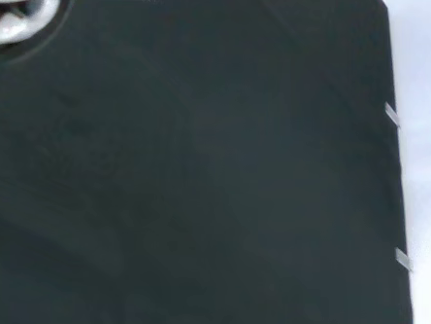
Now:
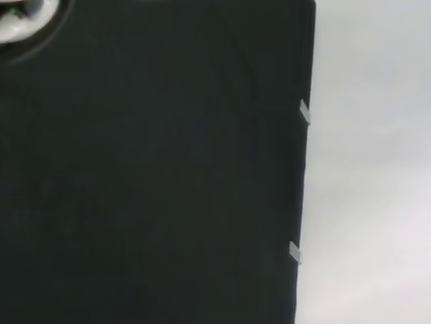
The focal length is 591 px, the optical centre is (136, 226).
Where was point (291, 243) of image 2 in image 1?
[397, 249]
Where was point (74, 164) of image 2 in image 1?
[155, 187]
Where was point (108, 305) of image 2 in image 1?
[205, 322]
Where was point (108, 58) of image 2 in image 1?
[177, 85]
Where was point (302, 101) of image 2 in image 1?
[387, 104]
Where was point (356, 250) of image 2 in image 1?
out of view
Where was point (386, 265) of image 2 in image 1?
out of view
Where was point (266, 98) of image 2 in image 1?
[347, 105]
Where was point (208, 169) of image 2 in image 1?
[293, 181]
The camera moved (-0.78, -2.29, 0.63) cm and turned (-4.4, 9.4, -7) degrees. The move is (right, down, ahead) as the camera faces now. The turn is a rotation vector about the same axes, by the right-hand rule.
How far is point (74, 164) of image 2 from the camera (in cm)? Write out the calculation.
Same point in image 1: (155, 187)
Lens distortion: small
With the camera's turn undone = (155, 187) rotated by (4.4, -9.4, 7) degrees = (65, 137)
Disparity in y = 137 - 164 = -27 px
Pixels from centre = 137 - 226 = -89 px
Depth = (focal length * move down - pixels from centre * move ahead) / disparity = (591 * (-2.29) - (-89) * 0.63) / (-27) = (-1353.39 - (-56.07)) / (-27) = -1297.32 / (-27) = 48.0 cm
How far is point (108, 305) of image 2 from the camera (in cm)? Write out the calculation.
Same point in image 1: (205, 322)
Lens distortion: small
With the camera's turn undone = (205, 322) rotated by (4.4, -9.4, 7) degrees = (98, 277)
Disparity in y = 277 - 305 = -28 px
Pixels from centre = 277 - 226 = 51 px
Depth = (focal length * move down - pixels from centre * move ahead) / disparity = (591 * (-2.29) - 51 * 0.63) / (-28) = (-1353.39 - 32.13) / (-28) = -1385.52 / (-28) = 49.5 cm
